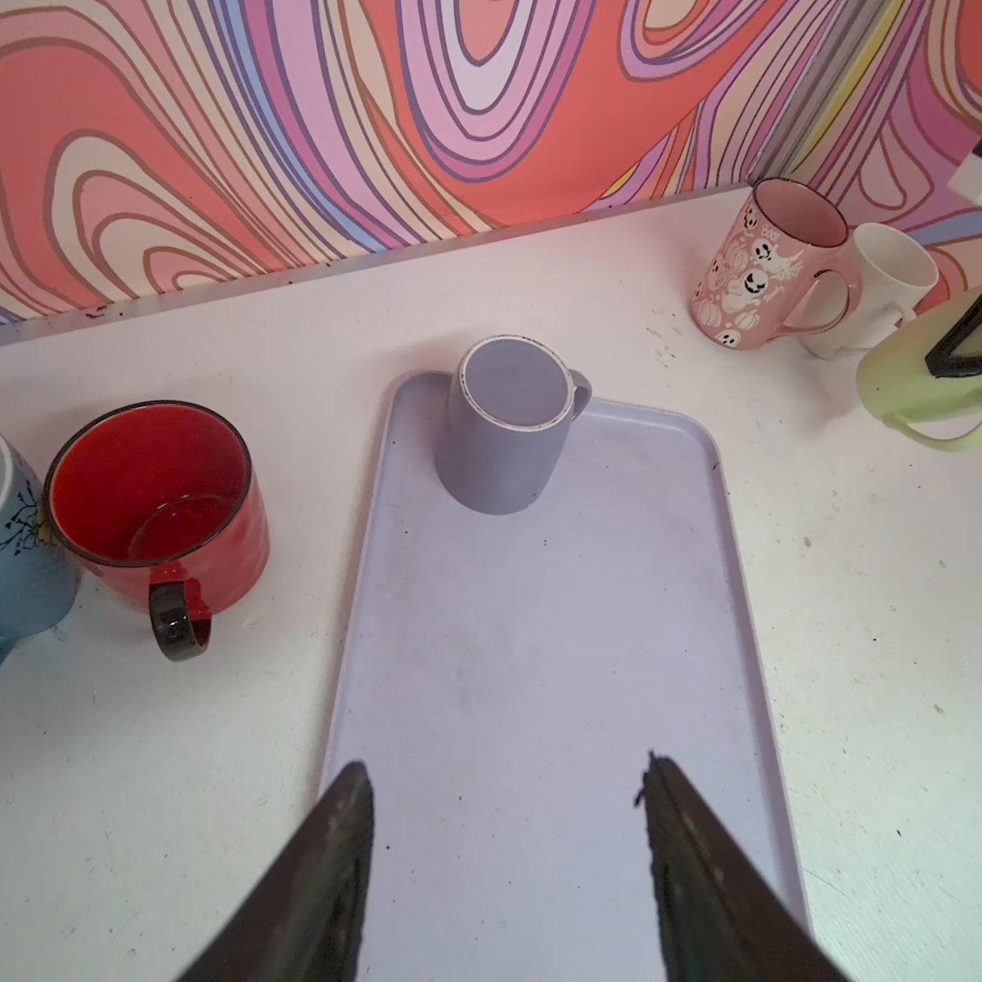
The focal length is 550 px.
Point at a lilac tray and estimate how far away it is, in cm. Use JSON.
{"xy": [551, 642], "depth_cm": 35.6}
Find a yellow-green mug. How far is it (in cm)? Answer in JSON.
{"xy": [906, 397], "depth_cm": 42.1}
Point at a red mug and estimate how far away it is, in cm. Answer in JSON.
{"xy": [153, 485], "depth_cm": 32.0}
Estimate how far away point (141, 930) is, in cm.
25.1
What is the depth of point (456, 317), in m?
0.486
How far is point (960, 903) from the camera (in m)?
0.331
